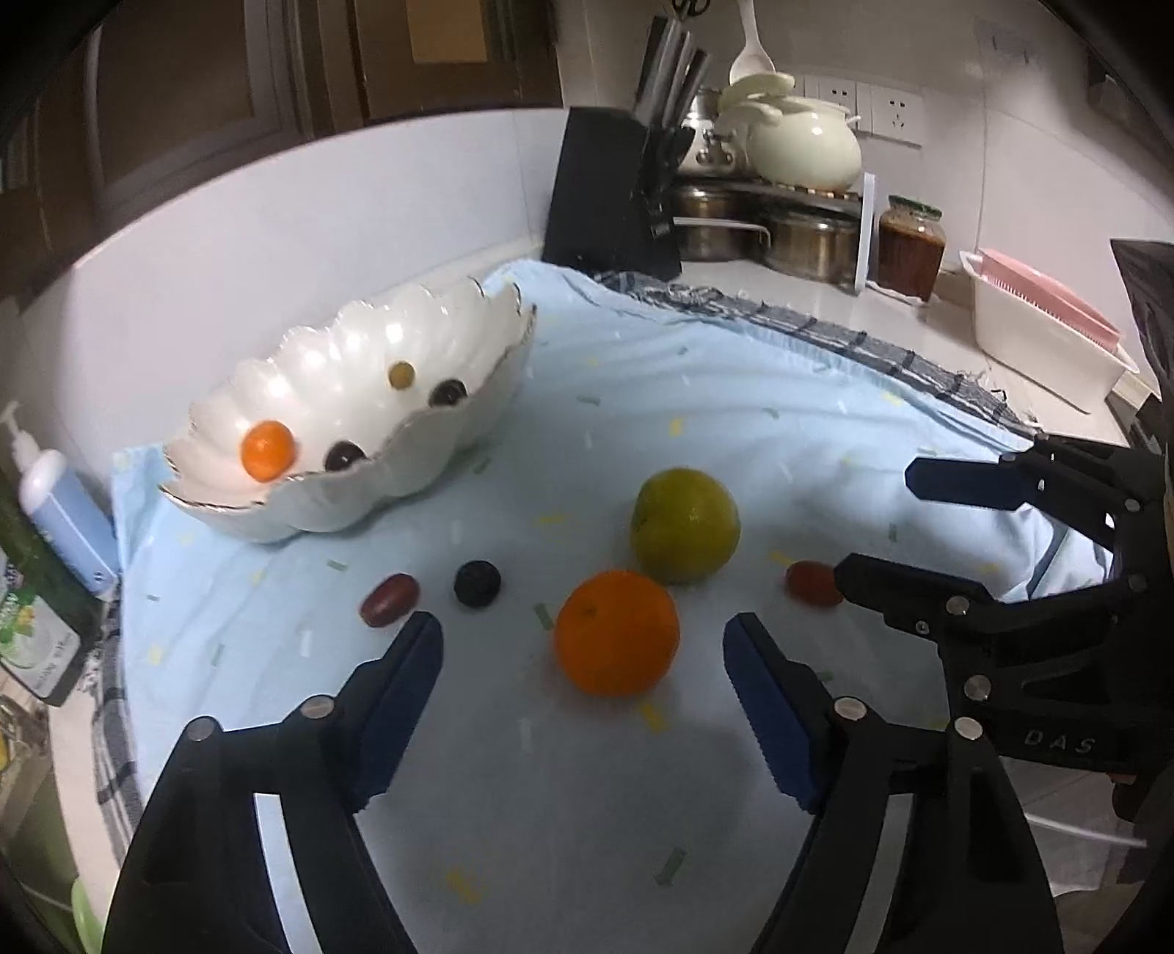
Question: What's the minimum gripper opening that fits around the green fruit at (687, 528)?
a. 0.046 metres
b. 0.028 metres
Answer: a.

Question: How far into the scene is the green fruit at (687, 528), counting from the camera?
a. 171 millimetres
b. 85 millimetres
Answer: a.

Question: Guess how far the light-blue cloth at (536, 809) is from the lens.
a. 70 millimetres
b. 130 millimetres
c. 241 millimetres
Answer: b.

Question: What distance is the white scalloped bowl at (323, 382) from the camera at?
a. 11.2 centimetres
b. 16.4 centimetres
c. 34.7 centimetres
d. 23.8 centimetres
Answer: c.

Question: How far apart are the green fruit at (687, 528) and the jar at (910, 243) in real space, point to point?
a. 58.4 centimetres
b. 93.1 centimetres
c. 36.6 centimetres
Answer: a.

